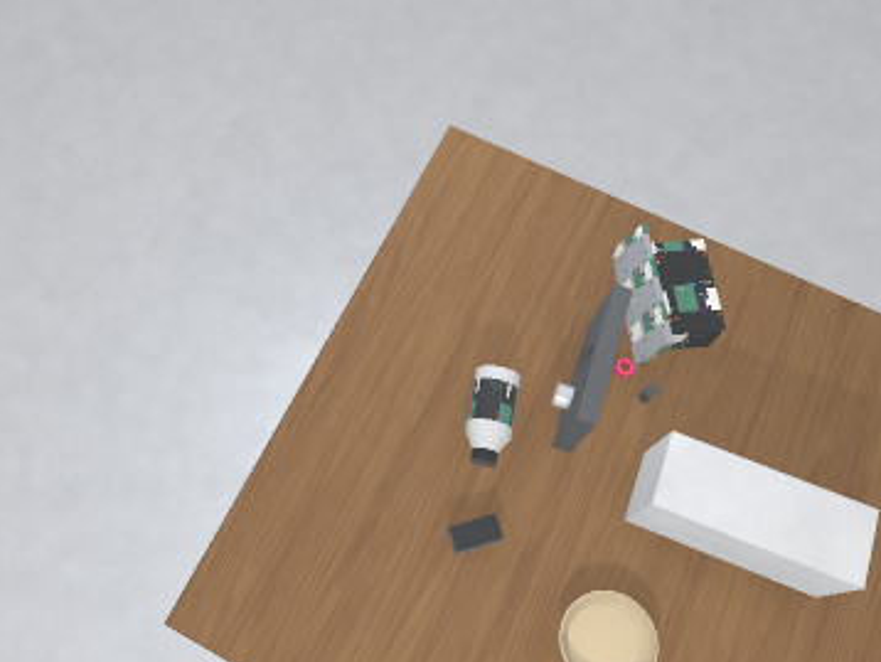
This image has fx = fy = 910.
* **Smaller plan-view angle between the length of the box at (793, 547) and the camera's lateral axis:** 21 degrees
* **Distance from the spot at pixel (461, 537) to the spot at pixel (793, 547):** 0.324m
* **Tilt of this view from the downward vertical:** 21 degrees
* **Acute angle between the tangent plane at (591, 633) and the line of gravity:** 90 degrees
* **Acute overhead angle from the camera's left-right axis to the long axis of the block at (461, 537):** 18 degrees
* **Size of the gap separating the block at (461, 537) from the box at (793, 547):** 0.139m
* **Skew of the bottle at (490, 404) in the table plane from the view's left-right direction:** 79 degrees
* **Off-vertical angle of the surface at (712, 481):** 90 degrees
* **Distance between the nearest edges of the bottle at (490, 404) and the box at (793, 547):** 0.146m
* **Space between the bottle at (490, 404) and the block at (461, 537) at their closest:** 0.051m
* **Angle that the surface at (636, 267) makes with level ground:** 77 degrees
